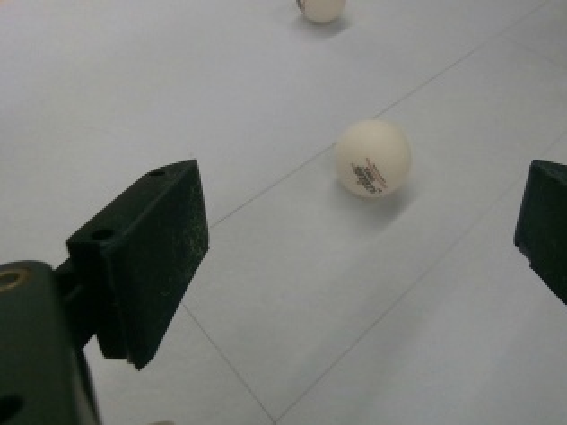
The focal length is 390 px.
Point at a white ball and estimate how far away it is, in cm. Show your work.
Location: (372, 151)
Edges: (372, 121), (372, 196)
Size in pixels = 196 - 121 = 75 px
Actual size ≈ 3.7 cm
Distance from the camera = focal length * actual size / size in pixels = 390 * 3.7 / 75 = 19.2 cm
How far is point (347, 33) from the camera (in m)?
0.31
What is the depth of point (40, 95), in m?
0.25
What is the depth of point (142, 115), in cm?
24.6
